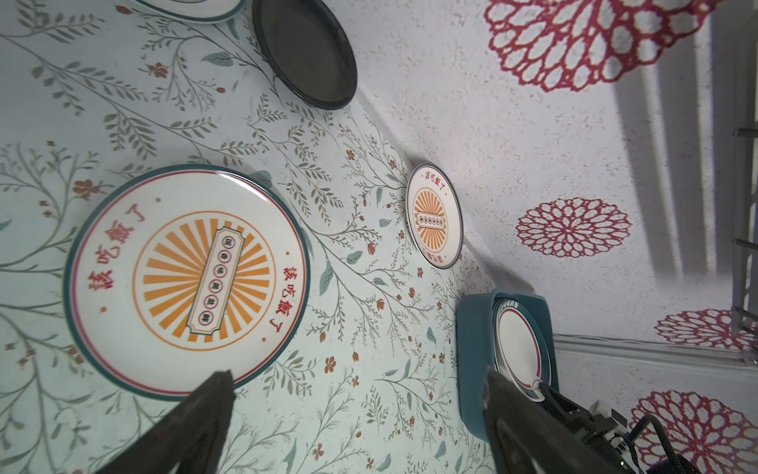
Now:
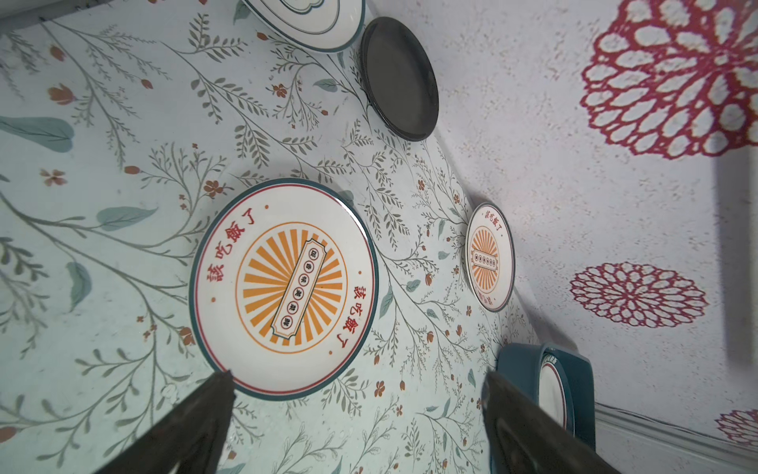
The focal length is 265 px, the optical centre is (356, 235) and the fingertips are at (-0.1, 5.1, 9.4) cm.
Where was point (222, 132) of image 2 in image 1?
[87, 124]
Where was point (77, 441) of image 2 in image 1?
out of view
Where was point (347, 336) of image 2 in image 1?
[281, 319]
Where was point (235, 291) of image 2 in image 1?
[133, 296]
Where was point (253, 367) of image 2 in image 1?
[169, 372]
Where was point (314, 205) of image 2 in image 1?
[219, 191]
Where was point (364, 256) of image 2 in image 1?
[290, 235]
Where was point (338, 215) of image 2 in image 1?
[251, 198]
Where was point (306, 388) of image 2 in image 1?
[237, 381]
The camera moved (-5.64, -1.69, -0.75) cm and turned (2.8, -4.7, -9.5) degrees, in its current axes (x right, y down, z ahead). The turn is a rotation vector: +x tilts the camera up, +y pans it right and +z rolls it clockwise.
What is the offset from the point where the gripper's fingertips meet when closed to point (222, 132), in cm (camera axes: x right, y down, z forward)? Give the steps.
In image 1: (87, 124)
Lens distortion: small
Corrected for the turn = (87, 124) rotated by (-2.8, 4.7, 9.5) degrees = (151, 109)
Shift in x = 151 - 222 = -71 px
Pixels from centre = 151 - 356 = -205 px
Depth = (focal length × move right - pixels from centre × move ahead) / shift = (265 × (-5.64) - (-205) × (-0.75)) / (-71) = (-1494.6 - 153.75) / (-71) = -1648.35 / (-71) = 23.2 cm
Right of the camera ≈ -11.7 cm
Down from the camera ≈ -8.4 cm
Offset = (right, down, depth) - fingertips = (-11.7, -8.4, 23.2) - (-0.1, 5.1, 9.4) = (-11.6, -13.5, 13.8) cm
Between the fingers? no
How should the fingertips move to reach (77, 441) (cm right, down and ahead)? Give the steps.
In image 1: out of view, so can't triangulate
Depth by eye ≈ 15.9 cm
Right of the camera ≈ -16.8 cm
Down from the camera ≈ 11.7 cm
Offset = (right, down, depth) - fingertips = (-16.8, 11.7, 15.9) - (-0.1, 5.1, 9.4) = (-16.7, 6.6, 6.5) cm
Between the fingers? no
